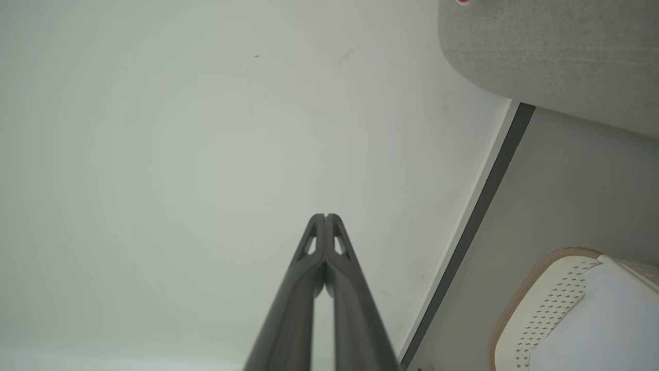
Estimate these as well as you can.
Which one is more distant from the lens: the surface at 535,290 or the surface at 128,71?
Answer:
the surface at 128,71
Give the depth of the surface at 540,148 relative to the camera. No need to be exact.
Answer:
52 cm
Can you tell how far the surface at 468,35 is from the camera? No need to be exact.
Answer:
27 cm
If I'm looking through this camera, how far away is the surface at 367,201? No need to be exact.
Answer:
63 cm
